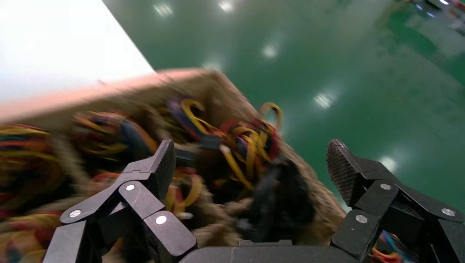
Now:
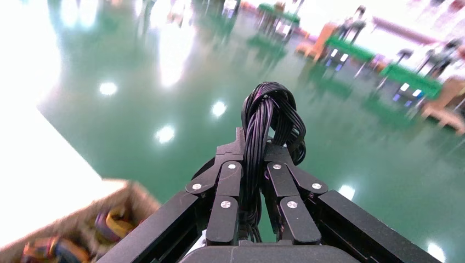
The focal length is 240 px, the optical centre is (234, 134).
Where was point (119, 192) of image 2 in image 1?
[202, 78]
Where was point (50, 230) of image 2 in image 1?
[108, 103]
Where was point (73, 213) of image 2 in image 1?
[141, 87]
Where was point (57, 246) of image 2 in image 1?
[120, 123]
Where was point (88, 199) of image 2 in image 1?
[159, 76]
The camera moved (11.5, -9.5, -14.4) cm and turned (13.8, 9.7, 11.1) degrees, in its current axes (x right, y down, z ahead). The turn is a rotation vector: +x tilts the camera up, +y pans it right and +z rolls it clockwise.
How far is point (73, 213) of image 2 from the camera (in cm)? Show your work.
In image 1: (141, 87)
Lens distortion: small
With the camera's turn undone = (141, 87) rotated by (-13.8, -9.7, -11.1) degrees = (89, 168)
Shift in y = 168 - 213 = -45 px
Pixels from centre = 168 - 134 = 34 px
Depth = (focal length · move down - pixels from centre · move ahead) / shift = (240 · (-9.5) - 34 · (-14.4)) / (-45) = (-2280 - (-489.6)) / (-45) = -1790.4 / (-45) = 39.8 cm
